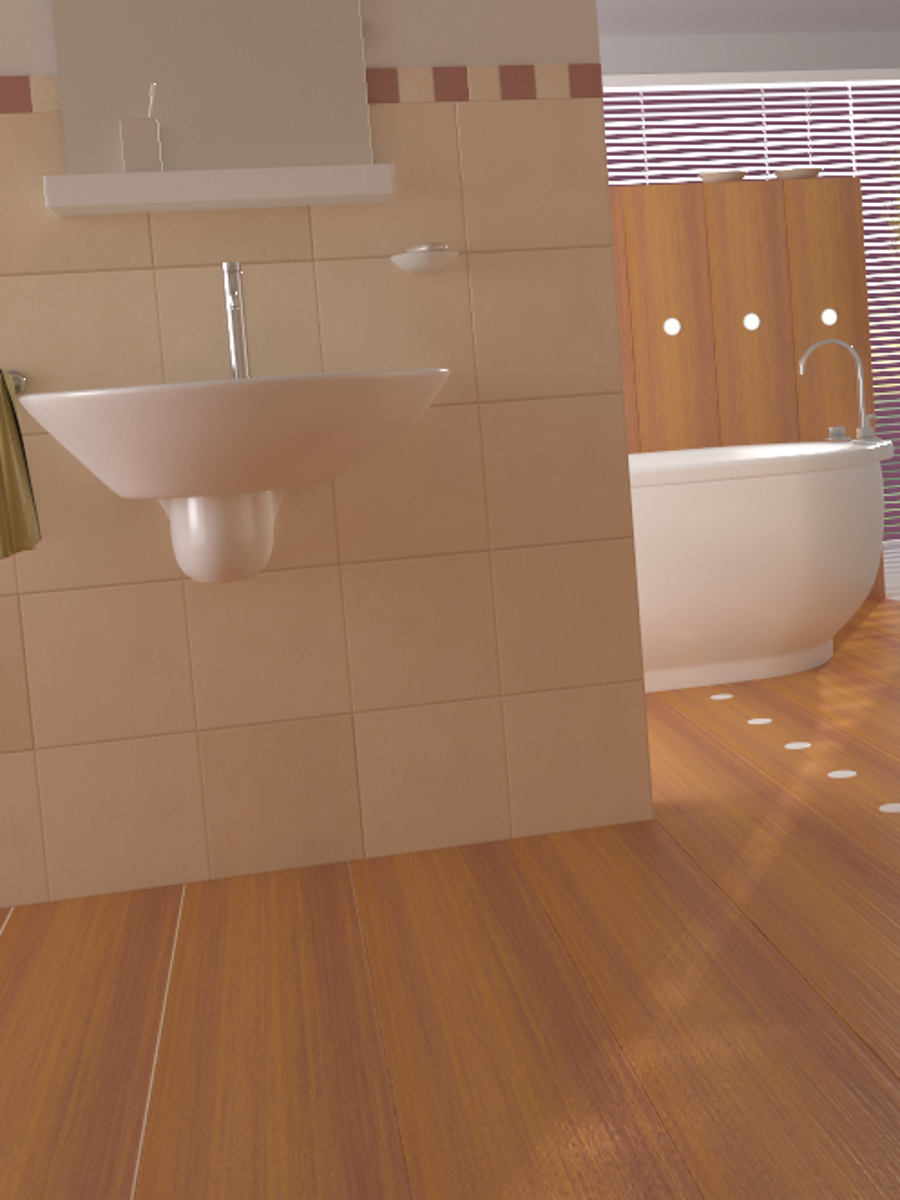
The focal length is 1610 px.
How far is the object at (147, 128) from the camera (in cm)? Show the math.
Opposite edges: (151, 83), (158, 171)
True size: about 14.6 cm
Apparent size = sqrt((158 - 151)^2 + (171 - 83)^2) = 88 px
Depth = focal length * true size / apparent size = 1610 * 14.6 / 88 = 267.1 cm
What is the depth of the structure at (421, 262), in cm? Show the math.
Opposite edges: (390, 257), (459, 252)
True size: about 12.0 cm
Apparent size = sqrt((459 - 390)^2 + (257 - 252)^2) = 69 px
Depth = focal length * true size / apparent size = 1610 * 12.0 / 69 = 280.0 cm
